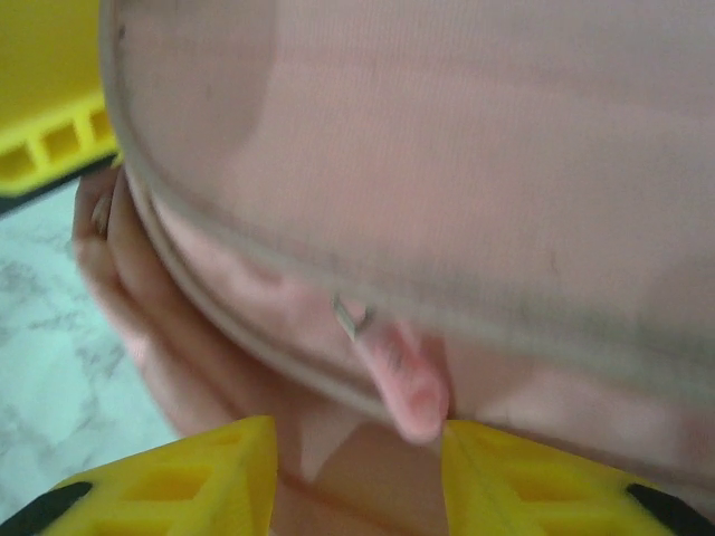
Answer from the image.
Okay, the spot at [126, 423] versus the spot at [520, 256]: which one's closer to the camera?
The spot at [520, 256].

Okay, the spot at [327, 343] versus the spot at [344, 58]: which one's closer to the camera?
The spot at [344, 58].

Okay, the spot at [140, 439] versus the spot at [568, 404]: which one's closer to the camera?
The spot at [568, 404].

